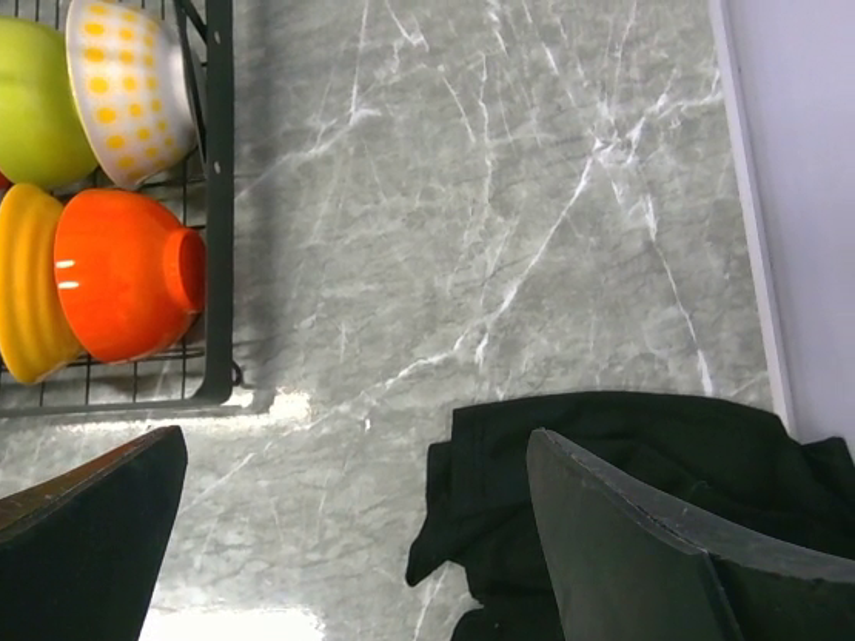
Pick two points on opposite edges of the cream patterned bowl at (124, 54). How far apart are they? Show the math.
True size ~ 6.5 cm
Edge pixels: (75, 99), (184, 80)
Apparent size = sqrt((184 - 75)**2 + (99 - 80)**2) = 111 px
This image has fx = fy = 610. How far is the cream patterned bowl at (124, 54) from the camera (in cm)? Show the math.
Distance = focal length * true size / apparent size = 610 * 6.5 / 111 = 35.7 cm
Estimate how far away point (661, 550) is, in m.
0.081
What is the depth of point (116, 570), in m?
0.110
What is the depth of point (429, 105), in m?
0.440
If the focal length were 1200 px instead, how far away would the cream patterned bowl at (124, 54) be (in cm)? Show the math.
Distance = focal length * true size / apparent size = 1200 * 6.5 / 111 = 70.3 cm
